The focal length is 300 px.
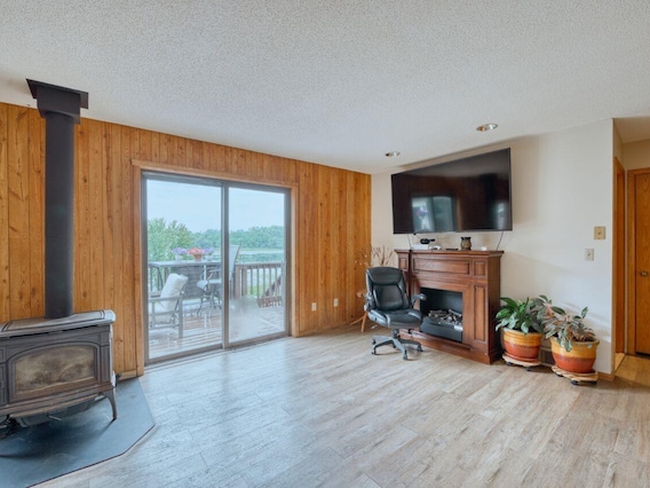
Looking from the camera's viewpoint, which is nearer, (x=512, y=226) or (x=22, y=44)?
(x=22, y=44)

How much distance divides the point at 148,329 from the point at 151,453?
1.54m

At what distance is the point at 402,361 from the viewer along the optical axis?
10.7 ft

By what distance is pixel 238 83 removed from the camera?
2.10m

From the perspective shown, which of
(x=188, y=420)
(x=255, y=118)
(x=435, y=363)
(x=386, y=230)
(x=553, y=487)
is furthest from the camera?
(x=386, y=230)

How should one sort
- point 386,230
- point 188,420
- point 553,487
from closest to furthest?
point 553,487 < point 188,420 < point 386,230

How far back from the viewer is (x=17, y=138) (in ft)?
7.75

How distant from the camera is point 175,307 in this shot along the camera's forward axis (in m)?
3.29

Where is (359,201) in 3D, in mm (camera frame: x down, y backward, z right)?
(-694, -4885, 558)

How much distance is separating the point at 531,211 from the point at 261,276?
10.6 feet

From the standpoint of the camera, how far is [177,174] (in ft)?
10.5

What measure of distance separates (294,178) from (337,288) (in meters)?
1.75

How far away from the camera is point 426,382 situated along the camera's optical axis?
9.14 ft

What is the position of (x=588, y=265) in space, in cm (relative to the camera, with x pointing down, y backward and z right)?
(20, -294, 252)

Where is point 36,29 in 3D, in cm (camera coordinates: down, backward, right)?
(-112, -153, -151)

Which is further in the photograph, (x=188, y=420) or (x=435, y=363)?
(x=435, y=363)

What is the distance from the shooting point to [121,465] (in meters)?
1.72

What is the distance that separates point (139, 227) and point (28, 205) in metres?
0.80

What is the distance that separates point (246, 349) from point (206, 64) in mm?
2932

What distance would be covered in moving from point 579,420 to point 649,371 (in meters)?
1.60

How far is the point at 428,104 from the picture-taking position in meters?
2.48

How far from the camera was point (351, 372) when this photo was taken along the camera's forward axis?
2.95 m
